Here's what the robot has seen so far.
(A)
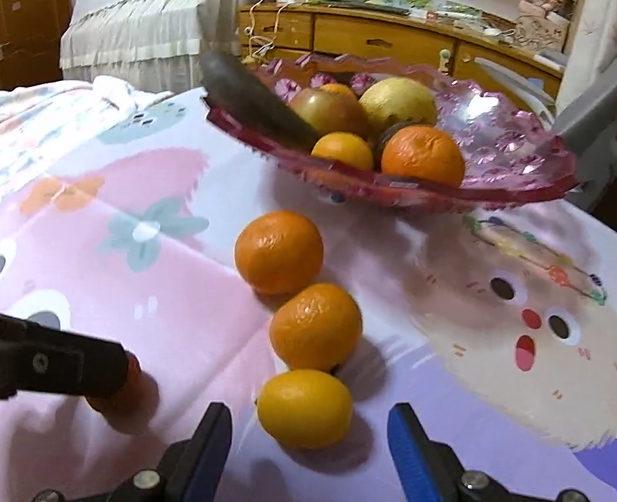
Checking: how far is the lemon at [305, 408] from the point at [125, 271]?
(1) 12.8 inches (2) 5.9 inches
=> 2
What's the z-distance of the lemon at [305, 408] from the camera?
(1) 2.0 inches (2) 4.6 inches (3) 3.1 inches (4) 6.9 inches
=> 2
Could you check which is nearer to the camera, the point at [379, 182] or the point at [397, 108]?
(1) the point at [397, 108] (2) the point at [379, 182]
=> 2
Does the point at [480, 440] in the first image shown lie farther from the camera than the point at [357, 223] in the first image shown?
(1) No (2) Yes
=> 1
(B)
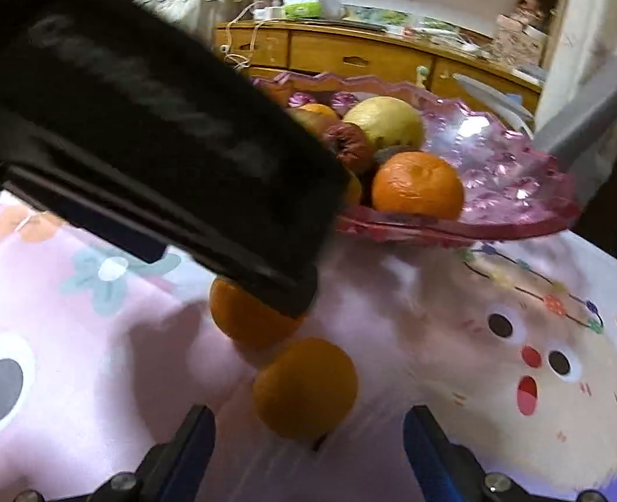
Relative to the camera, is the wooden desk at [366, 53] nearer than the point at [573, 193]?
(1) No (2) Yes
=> 1
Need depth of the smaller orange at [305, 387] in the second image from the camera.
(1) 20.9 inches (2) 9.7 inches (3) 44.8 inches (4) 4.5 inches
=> 4
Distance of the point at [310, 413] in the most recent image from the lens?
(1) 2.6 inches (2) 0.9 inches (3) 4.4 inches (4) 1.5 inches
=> 3
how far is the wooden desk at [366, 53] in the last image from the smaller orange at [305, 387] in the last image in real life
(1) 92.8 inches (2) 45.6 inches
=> 2
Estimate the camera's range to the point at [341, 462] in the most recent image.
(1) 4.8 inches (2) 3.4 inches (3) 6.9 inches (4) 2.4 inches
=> 1
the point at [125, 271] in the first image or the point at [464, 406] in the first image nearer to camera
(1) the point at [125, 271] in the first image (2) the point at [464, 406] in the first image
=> 2
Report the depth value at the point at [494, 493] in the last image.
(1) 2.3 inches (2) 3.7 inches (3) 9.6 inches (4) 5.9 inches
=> 1
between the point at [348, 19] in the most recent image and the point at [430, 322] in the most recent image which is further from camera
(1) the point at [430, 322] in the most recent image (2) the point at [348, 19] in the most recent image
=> 2
